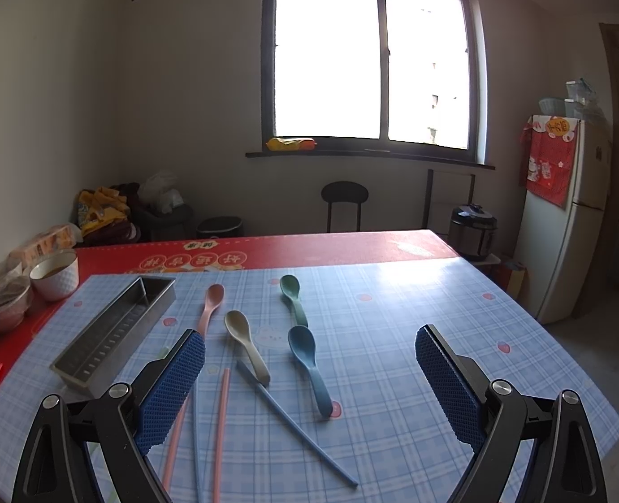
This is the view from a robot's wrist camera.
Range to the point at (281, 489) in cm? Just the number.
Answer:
19
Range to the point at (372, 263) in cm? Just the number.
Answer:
63
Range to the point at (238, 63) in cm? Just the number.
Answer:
117
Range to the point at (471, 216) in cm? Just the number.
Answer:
125
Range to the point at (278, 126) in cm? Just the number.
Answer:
145
